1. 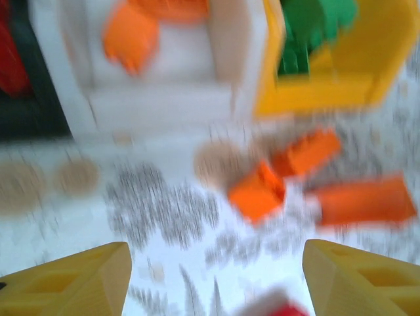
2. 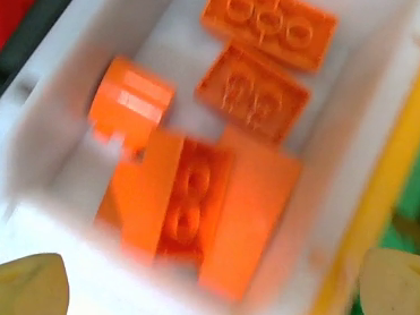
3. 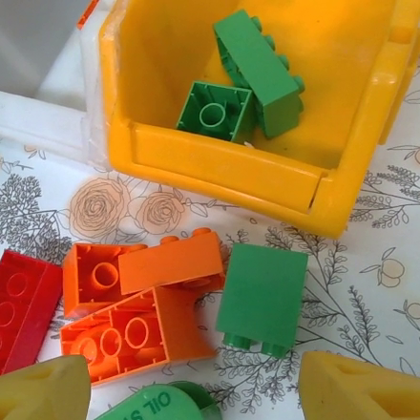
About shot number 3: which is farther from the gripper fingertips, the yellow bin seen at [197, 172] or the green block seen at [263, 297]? the yellow bin
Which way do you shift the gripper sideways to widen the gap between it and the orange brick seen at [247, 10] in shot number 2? left
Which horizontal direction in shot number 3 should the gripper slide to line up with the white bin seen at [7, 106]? left
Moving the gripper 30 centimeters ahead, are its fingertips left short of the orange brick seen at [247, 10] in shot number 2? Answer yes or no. no
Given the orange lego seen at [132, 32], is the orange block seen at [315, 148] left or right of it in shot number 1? right
